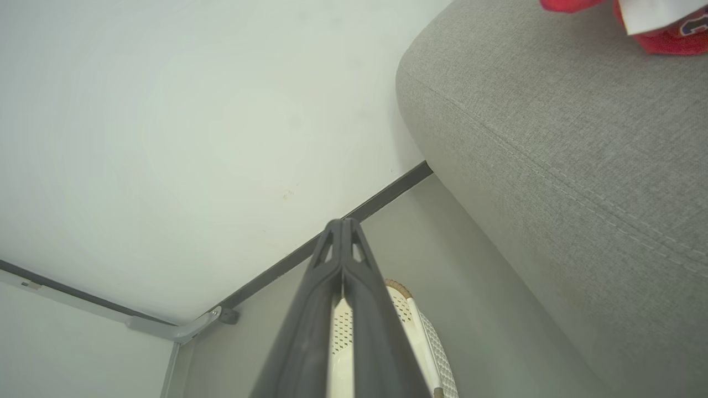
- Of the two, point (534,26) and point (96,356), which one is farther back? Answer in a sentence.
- Of point (534,26) and point (96,356), the one sitting further away is point (96,356).
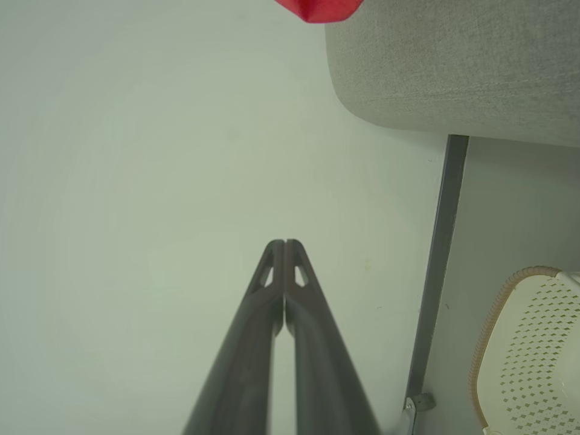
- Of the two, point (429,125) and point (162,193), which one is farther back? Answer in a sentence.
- Of point (429,125) and point (162,193), the one sitting further away is point (162,193).
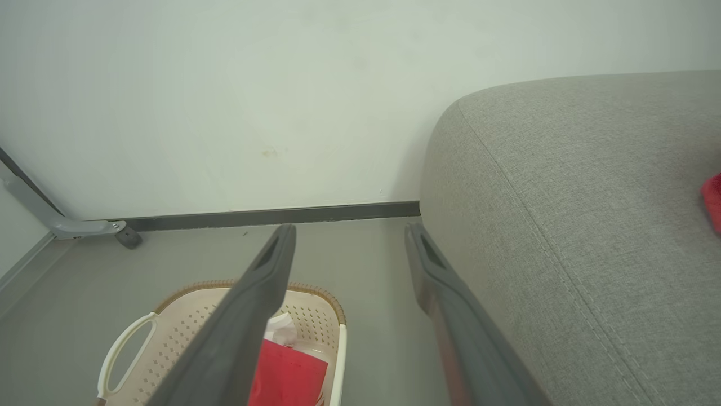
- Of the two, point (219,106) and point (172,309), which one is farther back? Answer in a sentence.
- Of point (219,106) and point (172,309), the one sitting further away is point (219,106).
